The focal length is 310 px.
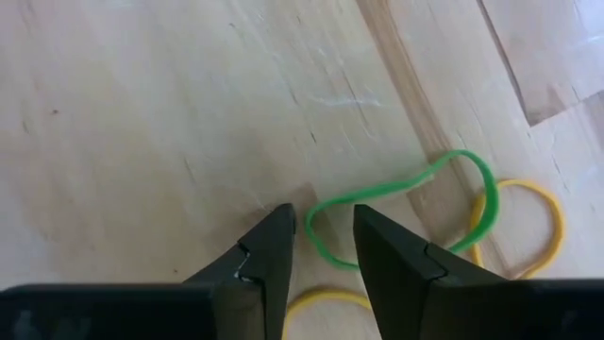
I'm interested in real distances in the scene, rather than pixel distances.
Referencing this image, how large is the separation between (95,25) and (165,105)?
0.04 m

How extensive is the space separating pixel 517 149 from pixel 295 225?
0.298 feet

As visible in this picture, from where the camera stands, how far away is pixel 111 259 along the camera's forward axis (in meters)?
0.10

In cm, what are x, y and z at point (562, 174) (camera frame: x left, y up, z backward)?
(-10.4, -0.2, -12.1)

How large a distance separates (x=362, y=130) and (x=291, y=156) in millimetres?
28

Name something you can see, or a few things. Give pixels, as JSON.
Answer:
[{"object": "green rubber band", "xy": [412, 197]}]

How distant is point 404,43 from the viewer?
113 millimetres

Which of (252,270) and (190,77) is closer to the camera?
(252,270)

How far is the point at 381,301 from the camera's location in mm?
82

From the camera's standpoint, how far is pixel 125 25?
0.337ft

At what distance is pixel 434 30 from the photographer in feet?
0.37

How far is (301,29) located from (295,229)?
0.07 metres

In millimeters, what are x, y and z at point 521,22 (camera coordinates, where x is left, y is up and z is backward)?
(-85, 56, -117)

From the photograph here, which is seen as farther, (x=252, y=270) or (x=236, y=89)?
(x=236, y=89)

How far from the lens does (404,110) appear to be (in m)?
0.11

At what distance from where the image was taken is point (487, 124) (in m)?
0.12

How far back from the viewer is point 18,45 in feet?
0.33
